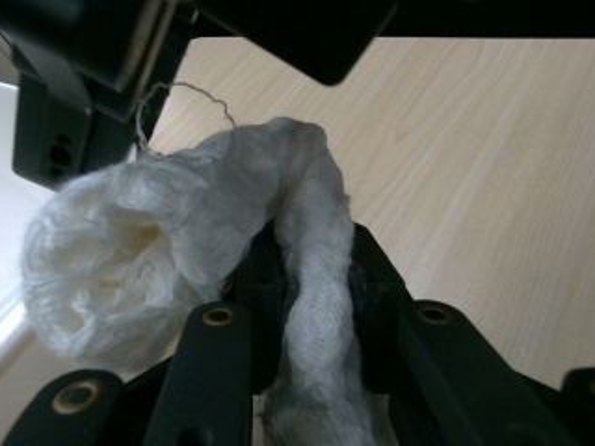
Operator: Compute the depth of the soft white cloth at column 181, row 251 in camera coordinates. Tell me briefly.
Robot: The soft white cloth at column 181, row 251 sits 8.2 cm from the camera.
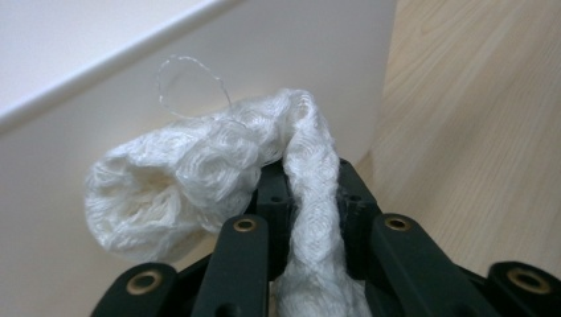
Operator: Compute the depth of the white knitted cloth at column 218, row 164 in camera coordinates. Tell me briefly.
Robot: The white knitted cloth at column 218, row 164 sits 8.1 cm from the camera.
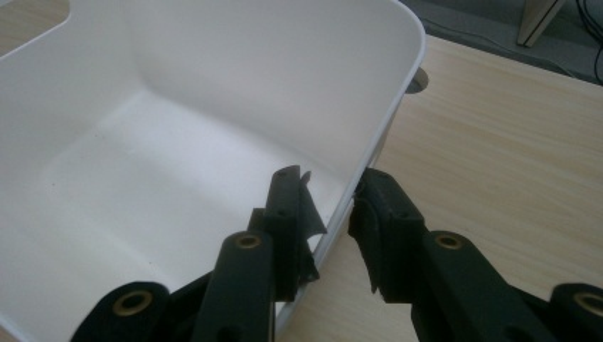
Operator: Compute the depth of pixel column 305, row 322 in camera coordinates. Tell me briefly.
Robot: Pixel column 305, row 322 sits 20.6 cm from the camera.
